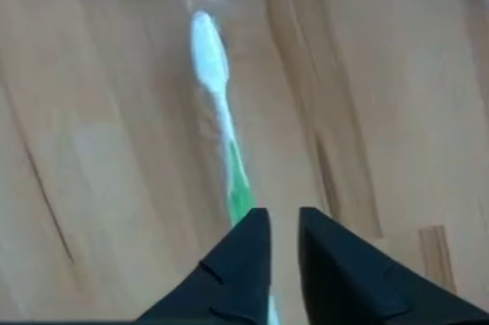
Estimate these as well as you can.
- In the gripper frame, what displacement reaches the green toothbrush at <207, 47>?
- left 2.9 centimeters; up 3.1 centimeters; forward 9.7 centimeters
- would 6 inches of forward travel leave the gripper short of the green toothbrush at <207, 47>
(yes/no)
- no
